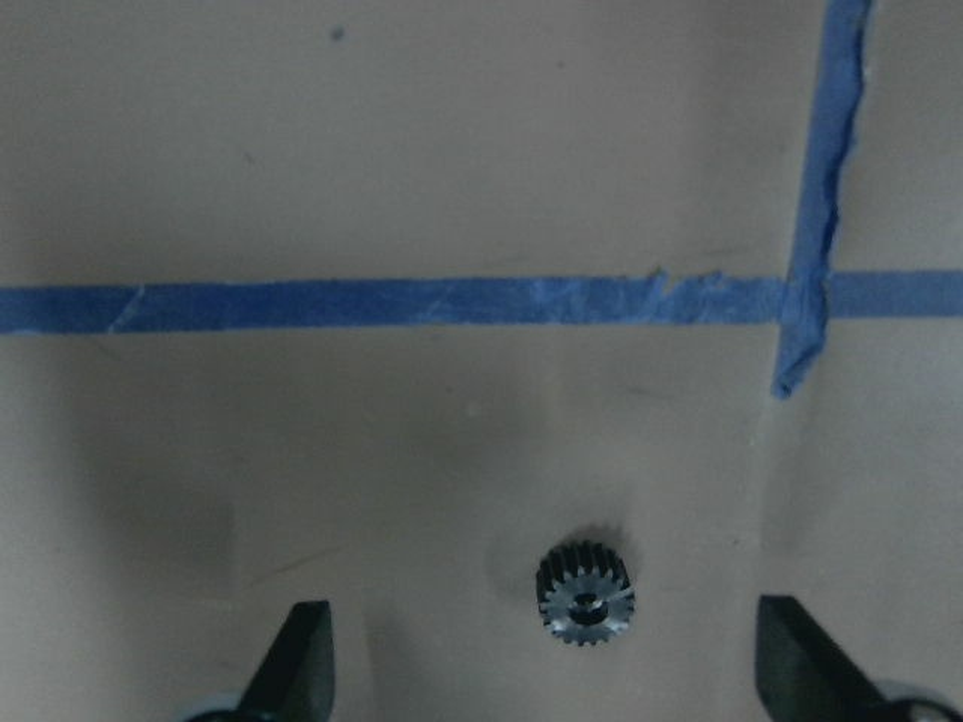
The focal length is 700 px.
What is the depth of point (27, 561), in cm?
16.2
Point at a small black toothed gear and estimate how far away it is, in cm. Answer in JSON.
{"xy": [587, 594], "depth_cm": 16.0}
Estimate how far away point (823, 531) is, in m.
0.164
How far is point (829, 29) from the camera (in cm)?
12.8
